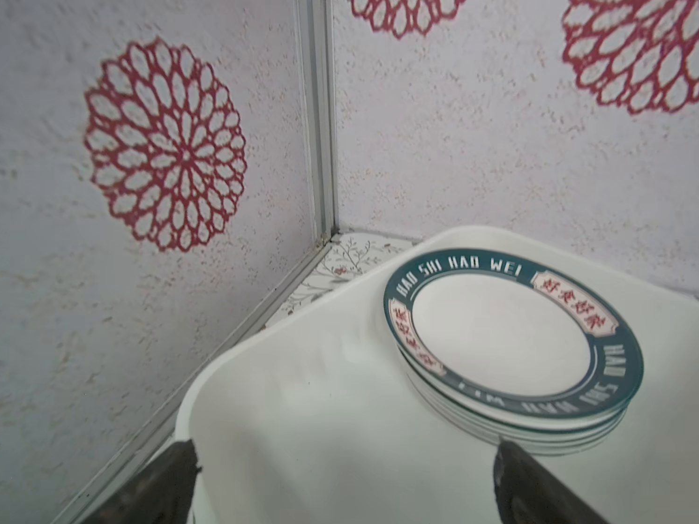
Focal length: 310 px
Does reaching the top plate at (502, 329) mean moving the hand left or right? right
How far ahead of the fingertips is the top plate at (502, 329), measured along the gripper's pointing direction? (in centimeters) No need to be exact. 15
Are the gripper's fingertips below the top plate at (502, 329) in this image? yes
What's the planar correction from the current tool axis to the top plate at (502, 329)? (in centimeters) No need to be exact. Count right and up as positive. [14, -7]
